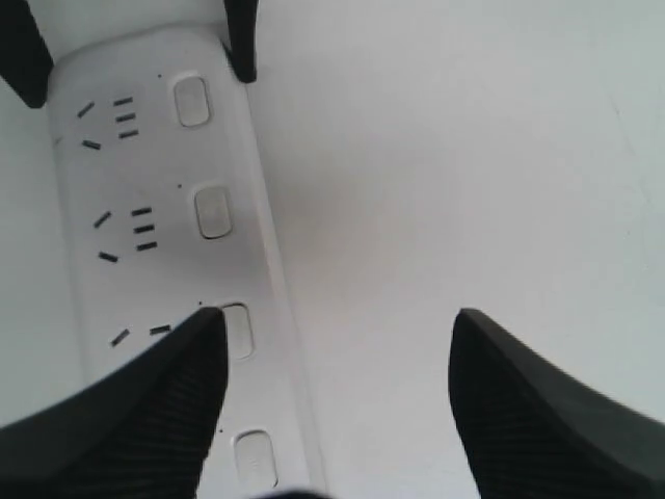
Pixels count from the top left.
Question: A person stands in front of the camera, facing it. Which of their hands, right or left, is farther from the switch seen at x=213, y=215?
Answer: left

Question: Measuring sideways from the power strip, which edge of the frame, left or right, could a ruler reach in the shortest distance?
Answer: left

